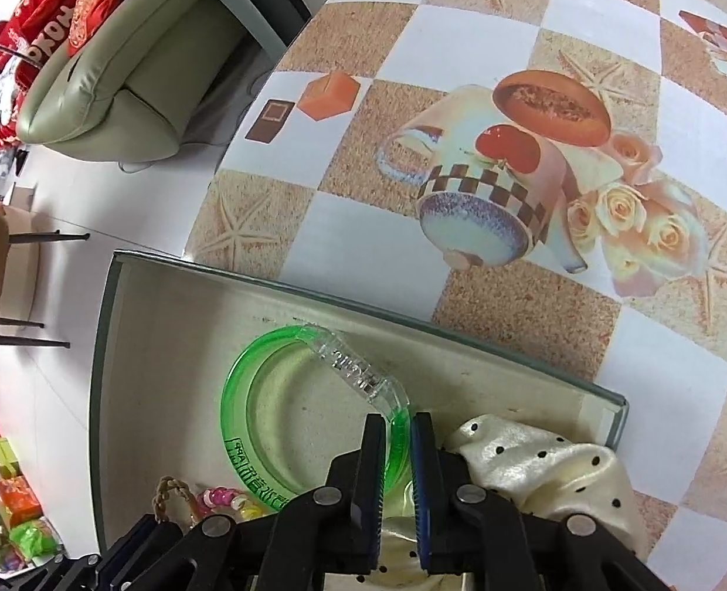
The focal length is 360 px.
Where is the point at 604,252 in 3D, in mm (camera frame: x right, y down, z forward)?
(90, -18, 113)

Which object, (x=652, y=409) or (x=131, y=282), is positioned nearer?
(x=652, y=409)

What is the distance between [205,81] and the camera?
0.768 m

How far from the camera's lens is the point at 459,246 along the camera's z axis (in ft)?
0.431

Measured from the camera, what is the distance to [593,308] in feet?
0.370

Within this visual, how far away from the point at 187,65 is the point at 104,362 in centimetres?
82.8

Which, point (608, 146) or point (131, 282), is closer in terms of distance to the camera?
point (608, 146)

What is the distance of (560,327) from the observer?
0.116 m

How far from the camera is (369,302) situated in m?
0.139

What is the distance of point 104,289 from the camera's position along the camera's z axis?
0.462 feet

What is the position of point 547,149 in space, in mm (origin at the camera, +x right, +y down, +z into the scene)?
(73, -62, 124)

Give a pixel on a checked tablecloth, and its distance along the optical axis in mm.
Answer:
(522, 316), 121 mm

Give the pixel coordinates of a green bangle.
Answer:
(234, 422)

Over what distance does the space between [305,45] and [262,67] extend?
994 millimetres

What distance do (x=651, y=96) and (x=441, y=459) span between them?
0.183m

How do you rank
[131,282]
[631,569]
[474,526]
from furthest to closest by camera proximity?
[131,282] > [474,526] > [631,569]

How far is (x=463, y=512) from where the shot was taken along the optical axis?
0.067m

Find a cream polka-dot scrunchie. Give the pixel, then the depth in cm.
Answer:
(551, 463), 7.7 cm

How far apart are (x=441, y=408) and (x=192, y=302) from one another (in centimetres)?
12.5

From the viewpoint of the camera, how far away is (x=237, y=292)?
155 millimetres
